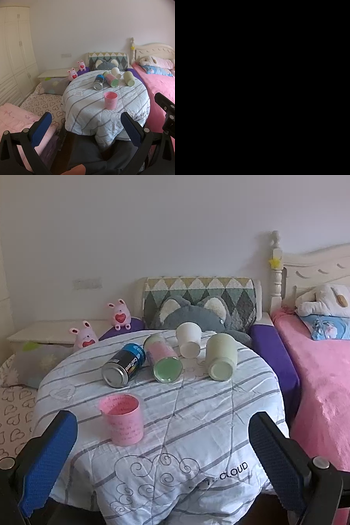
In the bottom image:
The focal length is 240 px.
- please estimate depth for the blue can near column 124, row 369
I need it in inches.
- 19.4 in or so.
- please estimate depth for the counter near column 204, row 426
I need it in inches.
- 14.9 in or so.
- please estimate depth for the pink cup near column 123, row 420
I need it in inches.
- 13.1 in or so.
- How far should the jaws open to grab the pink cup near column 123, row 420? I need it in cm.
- Somewhere near 5.5 cm.
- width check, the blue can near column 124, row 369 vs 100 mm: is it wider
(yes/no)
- No.
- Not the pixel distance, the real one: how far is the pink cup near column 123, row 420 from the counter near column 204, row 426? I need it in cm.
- I'd say 13.7 cm.
